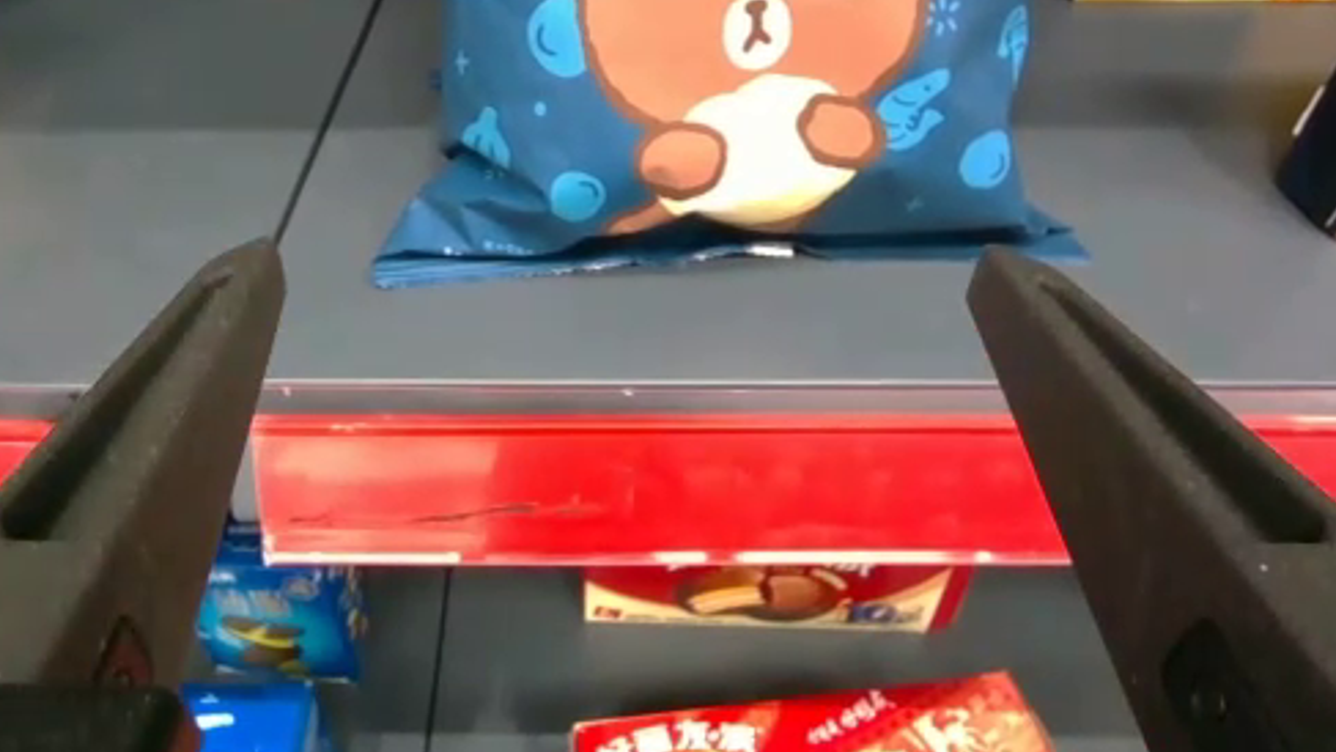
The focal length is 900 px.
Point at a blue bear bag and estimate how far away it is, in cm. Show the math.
Location: (733, 39)
Opposite edges: (445, 45), (1027, 37)
Apparent span = √((1027 - 445)² + (45 - 37)²) = 582 px
Real span ≈ 15.9 cm
Depth = focal length × real span / apparent span = 900 × 15.9 / 582 = 24.6 cm
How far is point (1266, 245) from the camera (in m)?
0.276
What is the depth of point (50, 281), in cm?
26.6
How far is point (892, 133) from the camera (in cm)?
23.7
